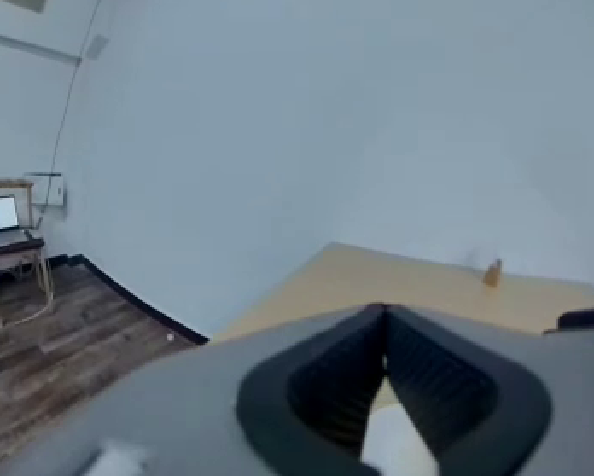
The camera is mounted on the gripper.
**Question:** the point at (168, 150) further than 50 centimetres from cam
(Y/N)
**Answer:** Y

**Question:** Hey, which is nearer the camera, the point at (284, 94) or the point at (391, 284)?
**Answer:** the point at (391, 284)

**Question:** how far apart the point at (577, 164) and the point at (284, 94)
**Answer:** approximately 103.9 centimetres

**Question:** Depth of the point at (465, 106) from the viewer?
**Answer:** approximately 59.2 centimetres

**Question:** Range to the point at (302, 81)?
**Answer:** approximately 78.9 centimetres

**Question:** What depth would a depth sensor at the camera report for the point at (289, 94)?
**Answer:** approximately 82.1 centimetres

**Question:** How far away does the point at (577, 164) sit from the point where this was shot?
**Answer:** approximately 47.5 centimetres

